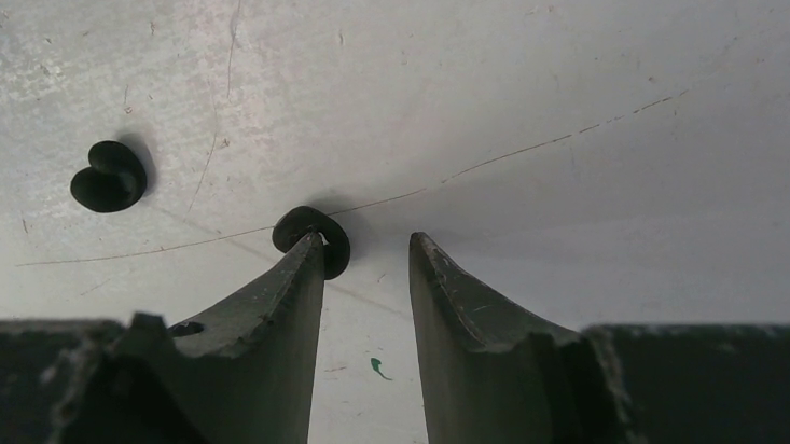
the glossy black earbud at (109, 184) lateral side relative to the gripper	left
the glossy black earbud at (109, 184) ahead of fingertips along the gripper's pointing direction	2.3 centimetres
